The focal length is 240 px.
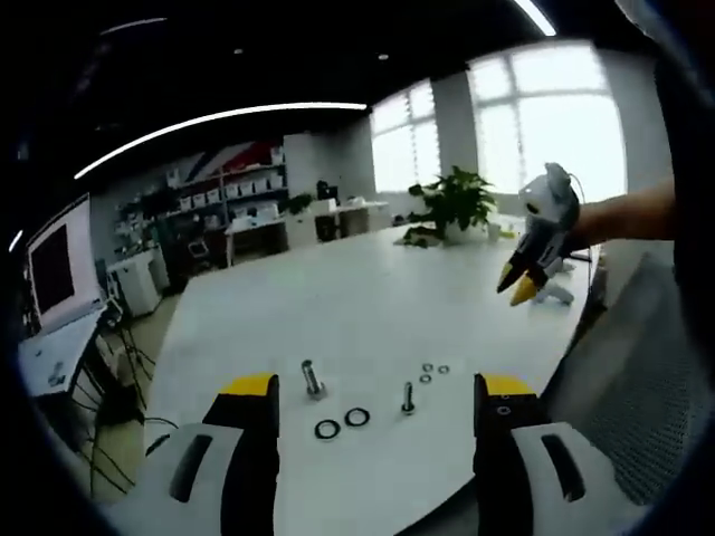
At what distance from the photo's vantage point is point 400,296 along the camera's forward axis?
61.8 cm

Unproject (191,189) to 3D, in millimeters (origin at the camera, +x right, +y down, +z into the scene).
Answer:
(-3979, -1811, 3800)

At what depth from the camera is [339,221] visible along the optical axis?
166.89 inches

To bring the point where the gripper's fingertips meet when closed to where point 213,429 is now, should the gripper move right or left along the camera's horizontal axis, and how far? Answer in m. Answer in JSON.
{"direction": "left", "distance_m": 0.052}

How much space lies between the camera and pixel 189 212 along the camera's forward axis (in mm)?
3821

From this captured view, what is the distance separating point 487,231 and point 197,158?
582.4cm

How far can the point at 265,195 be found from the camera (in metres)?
4.674

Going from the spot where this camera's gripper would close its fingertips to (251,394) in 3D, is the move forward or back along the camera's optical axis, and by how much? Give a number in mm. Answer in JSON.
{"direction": "back", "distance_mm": 44}

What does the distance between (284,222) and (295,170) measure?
2.665 m

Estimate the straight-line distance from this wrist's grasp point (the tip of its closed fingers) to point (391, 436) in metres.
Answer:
0.205

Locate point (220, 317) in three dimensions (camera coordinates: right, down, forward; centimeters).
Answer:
(-43.5, 13.0, 56.4)

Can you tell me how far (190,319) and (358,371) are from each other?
560 millimetres

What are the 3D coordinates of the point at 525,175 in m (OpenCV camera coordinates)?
(1.625, -1.025, 1.986)

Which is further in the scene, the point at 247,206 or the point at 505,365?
the point at 247,206

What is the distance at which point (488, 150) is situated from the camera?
2.262m

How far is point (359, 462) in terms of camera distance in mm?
214

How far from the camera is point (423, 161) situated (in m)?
3.224

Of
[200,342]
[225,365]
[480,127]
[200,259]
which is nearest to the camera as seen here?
[225,365]

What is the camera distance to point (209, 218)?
13.488 feet

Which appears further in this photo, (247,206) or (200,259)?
(247,206)

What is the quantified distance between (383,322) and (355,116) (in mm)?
5273

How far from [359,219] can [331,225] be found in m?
0.742

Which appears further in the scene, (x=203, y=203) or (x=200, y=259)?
(x=203, y=203)

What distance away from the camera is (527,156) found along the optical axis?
188.8cm

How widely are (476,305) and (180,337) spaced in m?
0.781

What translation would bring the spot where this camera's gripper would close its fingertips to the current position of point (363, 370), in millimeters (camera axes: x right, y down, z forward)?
(-14, 116, 252)

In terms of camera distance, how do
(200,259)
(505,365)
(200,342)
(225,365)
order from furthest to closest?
1. (200,259)
2. (200,342)
3. (225,365)
4. (505,365)
